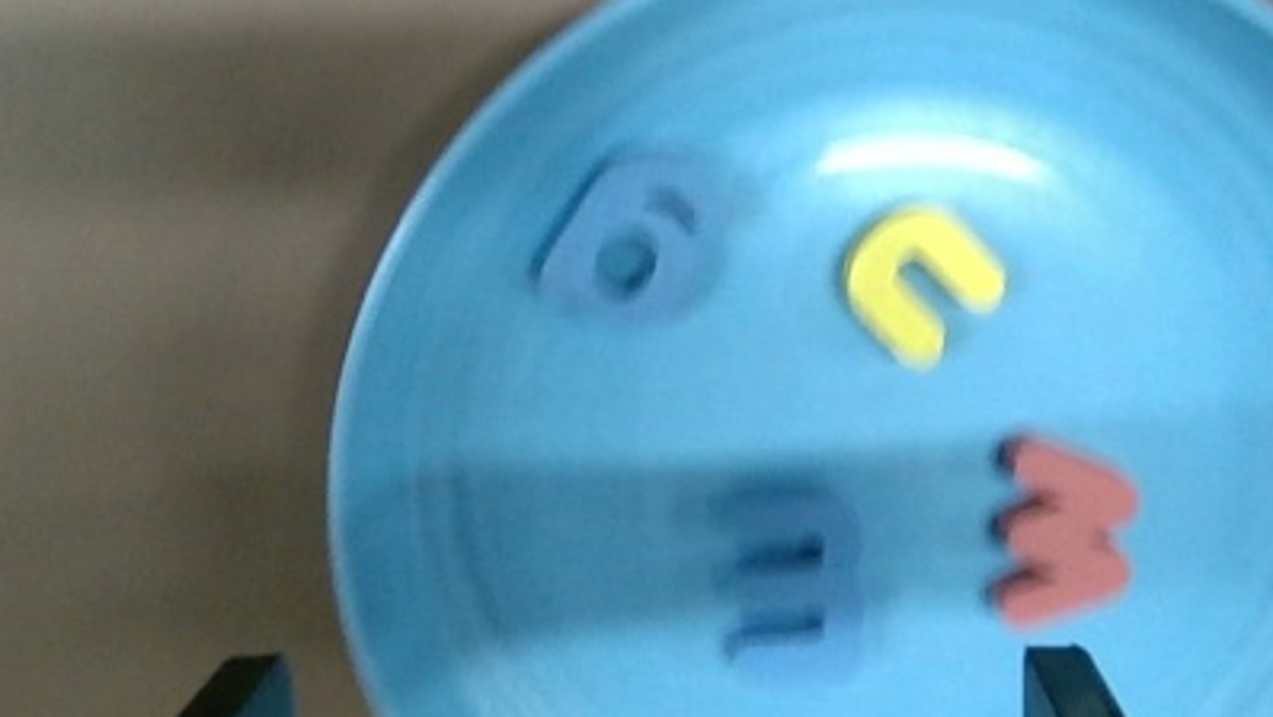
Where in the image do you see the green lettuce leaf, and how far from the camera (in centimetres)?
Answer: not found
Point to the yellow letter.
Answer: (881,267)
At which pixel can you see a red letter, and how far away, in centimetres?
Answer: (1066,529), 22 centimetres
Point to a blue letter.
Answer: (634,238)
